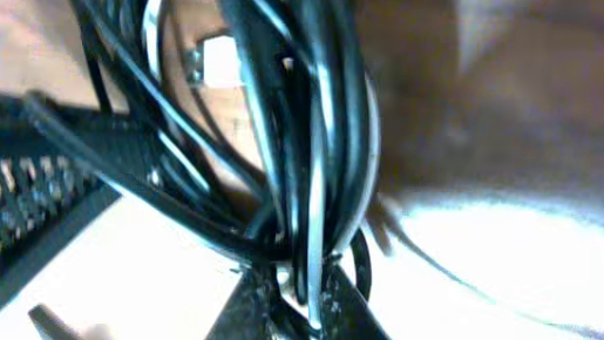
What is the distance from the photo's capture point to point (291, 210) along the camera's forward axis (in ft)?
0.302

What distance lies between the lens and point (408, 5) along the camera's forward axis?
3.22 inches

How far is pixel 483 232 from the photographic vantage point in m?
0.096

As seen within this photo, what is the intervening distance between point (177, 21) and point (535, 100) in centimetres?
10.5

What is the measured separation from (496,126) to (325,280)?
50mm

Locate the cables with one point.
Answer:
(302, 124)

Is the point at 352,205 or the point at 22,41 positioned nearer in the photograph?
the point at 352,205

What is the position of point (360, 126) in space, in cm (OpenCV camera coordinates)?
(1.3, -1.0, 8.5)

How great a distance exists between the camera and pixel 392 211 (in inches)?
4.27

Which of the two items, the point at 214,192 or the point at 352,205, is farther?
the point at 214,192

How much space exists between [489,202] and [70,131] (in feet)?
0.385

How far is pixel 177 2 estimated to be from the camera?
12.0 cm

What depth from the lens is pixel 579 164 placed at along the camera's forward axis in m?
0.077

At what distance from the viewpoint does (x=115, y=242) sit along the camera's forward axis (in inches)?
9.97

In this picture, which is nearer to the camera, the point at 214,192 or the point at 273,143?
the point at 273,143

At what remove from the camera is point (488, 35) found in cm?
7.6

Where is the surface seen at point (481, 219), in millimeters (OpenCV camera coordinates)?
(43, 12, 94)

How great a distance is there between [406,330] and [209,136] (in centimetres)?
9.3
